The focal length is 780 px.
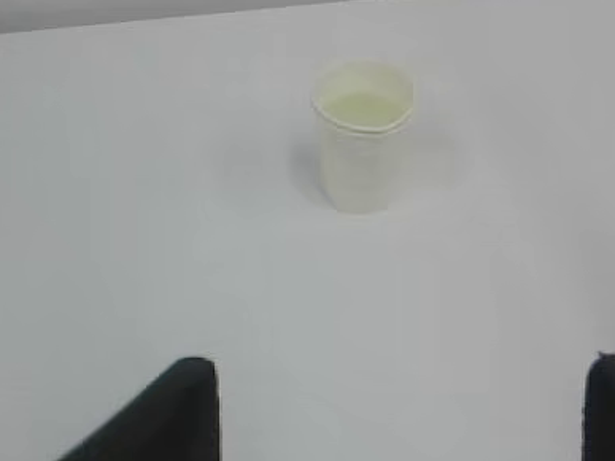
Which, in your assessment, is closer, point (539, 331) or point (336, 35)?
point (539, 331)

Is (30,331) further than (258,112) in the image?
No

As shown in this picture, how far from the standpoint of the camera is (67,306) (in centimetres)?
48.8

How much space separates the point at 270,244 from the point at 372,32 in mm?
260

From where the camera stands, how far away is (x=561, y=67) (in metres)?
0.64

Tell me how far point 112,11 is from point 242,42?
0.463 feet

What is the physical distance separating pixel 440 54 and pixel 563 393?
0.33 m

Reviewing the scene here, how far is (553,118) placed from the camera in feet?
1.96

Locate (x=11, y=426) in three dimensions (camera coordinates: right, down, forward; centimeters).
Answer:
(-15.3, 10.2, 43.4)

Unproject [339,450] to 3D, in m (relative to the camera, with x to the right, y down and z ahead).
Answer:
(0.017, 0.115, 0.414)

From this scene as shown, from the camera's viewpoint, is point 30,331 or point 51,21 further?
point 51,21

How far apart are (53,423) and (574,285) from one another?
1.025 ft

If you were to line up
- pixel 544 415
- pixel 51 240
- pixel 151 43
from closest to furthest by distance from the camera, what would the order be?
1. pixel 544 415
2. pixel 51 240
3. pixel 151 43

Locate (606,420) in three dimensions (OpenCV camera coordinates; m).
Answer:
(0.042, 0.026, 0.106)

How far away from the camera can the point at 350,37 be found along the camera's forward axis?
678 millimetres

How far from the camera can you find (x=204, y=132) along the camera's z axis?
0.59 metres

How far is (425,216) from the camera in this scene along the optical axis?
0.53 metres

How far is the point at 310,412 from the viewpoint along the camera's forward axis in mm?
430

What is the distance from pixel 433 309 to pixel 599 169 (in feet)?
0.61

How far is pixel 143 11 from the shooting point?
0.74 meters

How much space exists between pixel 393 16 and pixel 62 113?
293 mm

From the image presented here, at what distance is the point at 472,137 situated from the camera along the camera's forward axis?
1.910ft

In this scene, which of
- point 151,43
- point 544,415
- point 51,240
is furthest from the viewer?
point 151,43
